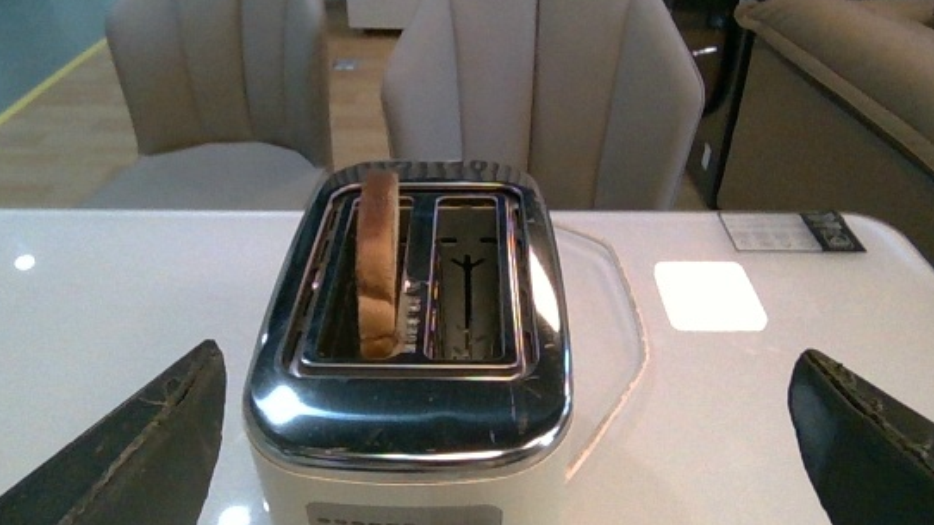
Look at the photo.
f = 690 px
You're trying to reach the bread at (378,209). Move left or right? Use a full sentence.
Relative to the end effector, the bread at (378,209) falls on the left.
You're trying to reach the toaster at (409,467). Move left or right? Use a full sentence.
Relative to the end effector, the toaster at (409,467) falls on the left.
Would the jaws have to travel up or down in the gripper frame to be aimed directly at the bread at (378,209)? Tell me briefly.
Shift down.
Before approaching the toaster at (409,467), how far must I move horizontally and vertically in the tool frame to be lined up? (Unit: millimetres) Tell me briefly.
Shift 24mm left and 152mm down.
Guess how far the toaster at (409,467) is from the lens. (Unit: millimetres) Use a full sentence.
Seen from the camera, the toaster at (409,467) lies at a depth of 270mm.
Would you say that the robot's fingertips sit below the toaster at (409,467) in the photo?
No.
